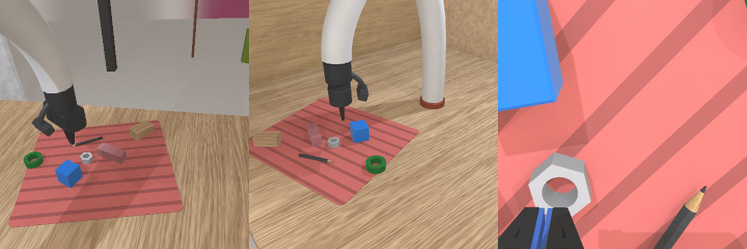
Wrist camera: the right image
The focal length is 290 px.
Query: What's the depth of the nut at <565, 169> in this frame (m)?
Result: About 0.157 m.
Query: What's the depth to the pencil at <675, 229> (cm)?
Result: About 18.8 cm.
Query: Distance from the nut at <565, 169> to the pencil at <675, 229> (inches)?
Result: About 3.2 in.
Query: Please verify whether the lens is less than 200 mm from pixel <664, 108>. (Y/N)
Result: Y.
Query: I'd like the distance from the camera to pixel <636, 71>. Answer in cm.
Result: About 16.3 cm.
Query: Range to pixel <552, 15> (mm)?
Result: About 148 mm.
